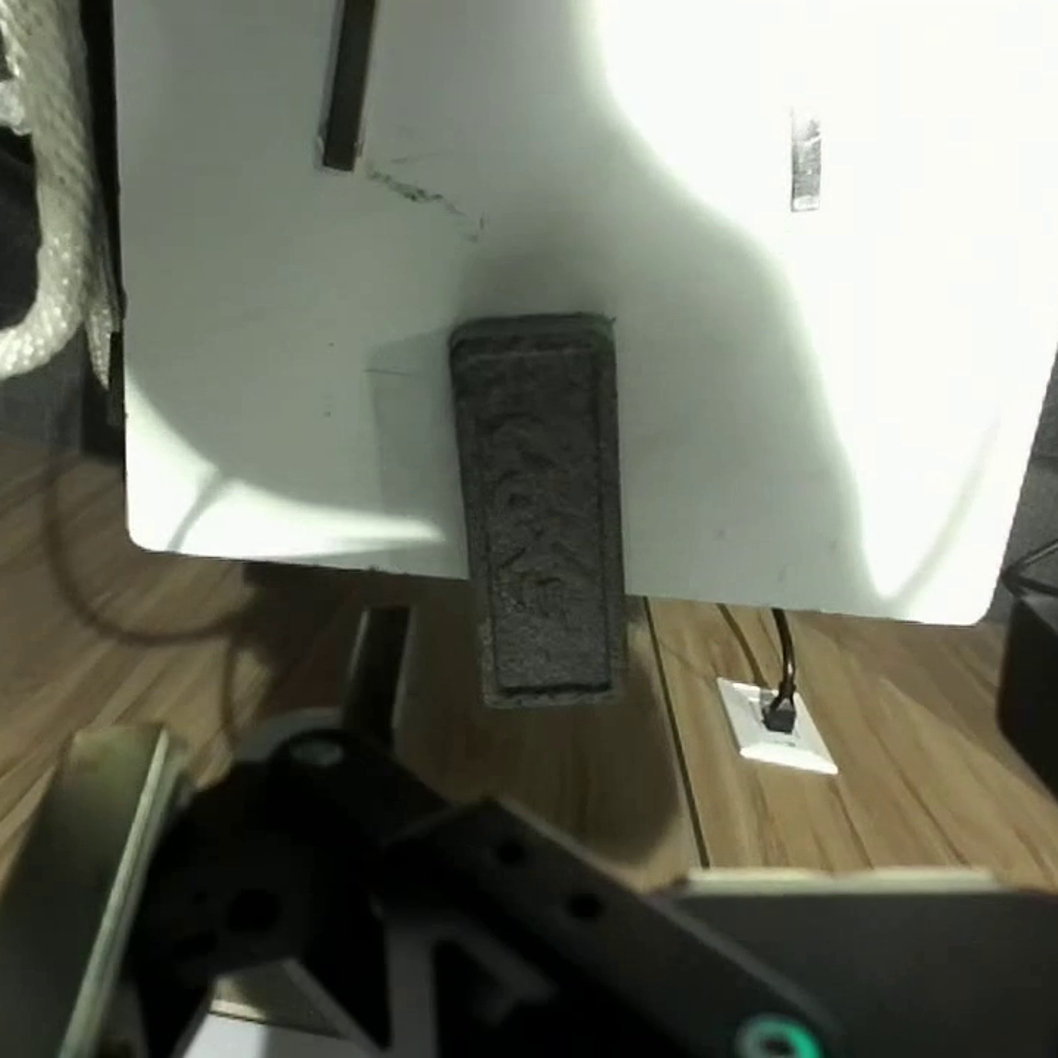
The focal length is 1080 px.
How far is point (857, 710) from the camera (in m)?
1.05
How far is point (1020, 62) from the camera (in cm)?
31.2
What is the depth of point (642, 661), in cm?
106.8
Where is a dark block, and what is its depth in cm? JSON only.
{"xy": [544, 516], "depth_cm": 33.4}
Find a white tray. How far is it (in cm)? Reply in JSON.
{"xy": [275, 293], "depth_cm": 34.7}
